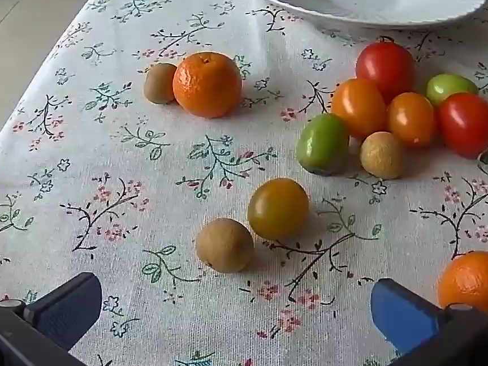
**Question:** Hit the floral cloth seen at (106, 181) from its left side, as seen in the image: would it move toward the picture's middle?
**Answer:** Yes

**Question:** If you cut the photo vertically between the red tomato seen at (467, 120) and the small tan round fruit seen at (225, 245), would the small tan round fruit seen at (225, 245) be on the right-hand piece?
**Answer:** No

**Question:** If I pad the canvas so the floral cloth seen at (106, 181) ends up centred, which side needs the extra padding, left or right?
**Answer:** Left

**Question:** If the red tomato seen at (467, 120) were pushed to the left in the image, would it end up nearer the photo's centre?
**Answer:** Yes

